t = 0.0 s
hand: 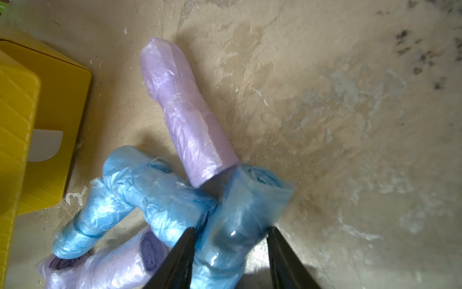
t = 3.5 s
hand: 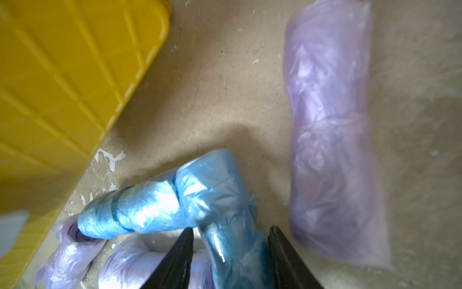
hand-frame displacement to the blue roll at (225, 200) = 0 centimetres to the left / 2 centimetres up / 1 centimetre forward
